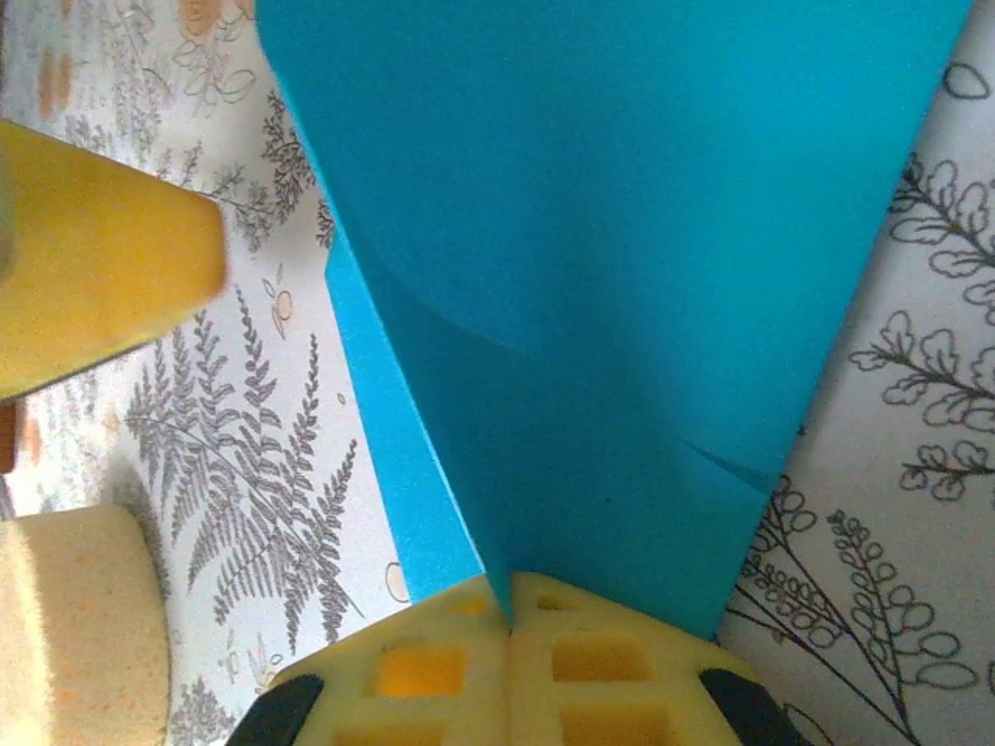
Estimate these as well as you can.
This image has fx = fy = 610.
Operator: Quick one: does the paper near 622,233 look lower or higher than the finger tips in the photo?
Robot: Higher
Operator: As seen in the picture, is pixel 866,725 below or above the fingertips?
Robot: Below
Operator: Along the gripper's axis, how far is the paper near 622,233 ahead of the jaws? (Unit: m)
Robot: 0.007m
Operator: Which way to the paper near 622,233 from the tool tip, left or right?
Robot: Right
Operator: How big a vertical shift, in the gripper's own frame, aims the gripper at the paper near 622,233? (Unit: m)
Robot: Up by 0.055m
